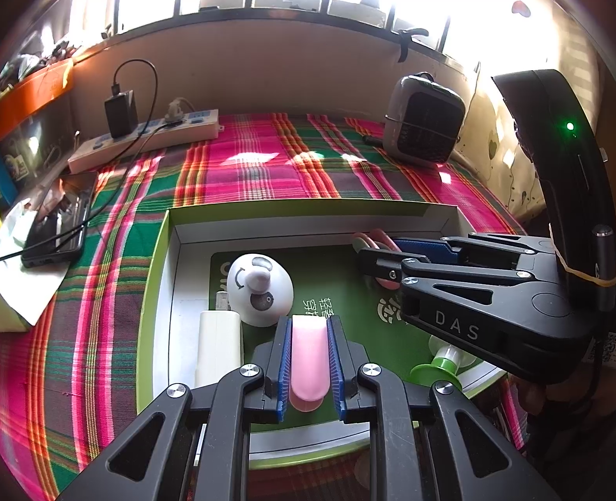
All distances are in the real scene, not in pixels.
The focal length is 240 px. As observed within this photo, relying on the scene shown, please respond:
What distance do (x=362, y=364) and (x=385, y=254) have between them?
0.259 feet

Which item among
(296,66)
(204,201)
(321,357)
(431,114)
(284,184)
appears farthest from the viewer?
(296,66)

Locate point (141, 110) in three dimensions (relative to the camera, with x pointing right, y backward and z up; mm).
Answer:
(-327, -331, 282)

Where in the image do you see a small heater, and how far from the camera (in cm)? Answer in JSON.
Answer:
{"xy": [422, 121], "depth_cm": 27.0}

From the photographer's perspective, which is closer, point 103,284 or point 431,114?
point 103,284

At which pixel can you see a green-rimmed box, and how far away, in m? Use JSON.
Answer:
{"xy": [307, 209], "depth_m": 0.166}

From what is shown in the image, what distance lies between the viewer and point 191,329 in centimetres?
12.4

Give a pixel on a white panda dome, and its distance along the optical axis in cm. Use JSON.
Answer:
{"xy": [261, 289], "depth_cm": 12.6}

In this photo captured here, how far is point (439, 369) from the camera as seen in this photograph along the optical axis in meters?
0.097

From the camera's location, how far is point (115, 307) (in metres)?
0.121

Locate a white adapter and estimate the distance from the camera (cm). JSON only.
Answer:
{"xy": [220, 348], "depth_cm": 9.0}

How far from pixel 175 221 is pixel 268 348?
11.1cm

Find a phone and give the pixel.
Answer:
[58,230]

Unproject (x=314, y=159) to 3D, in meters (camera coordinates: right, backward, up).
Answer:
(0.007, -0.271, 0.107)

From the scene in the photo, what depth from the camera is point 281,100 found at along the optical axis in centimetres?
40.0

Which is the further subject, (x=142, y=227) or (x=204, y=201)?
(x=204, y=201)

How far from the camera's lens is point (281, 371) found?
0.256 feet

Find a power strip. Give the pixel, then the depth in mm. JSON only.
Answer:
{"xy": [147, 141], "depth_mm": 253}

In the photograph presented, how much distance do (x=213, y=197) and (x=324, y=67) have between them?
364mm

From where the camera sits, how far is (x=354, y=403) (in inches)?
2.52

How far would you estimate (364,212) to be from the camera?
178 millimetres

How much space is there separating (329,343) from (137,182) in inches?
10.20

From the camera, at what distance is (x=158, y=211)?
18.3cm
